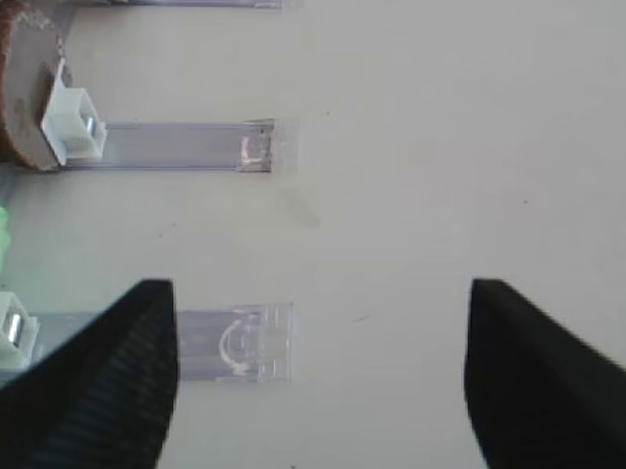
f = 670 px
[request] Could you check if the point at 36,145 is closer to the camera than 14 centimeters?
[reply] no
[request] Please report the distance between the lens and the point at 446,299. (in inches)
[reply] 12.6 inches or so.
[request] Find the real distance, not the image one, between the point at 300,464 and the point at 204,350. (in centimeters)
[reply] About 6.4 centimeters apart.
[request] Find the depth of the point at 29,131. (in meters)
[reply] Approximately 0.310 meters.
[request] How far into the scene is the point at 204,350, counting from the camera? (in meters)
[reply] It's roughly 0.302 meters from the lens.
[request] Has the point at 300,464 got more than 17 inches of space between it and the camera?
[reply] no
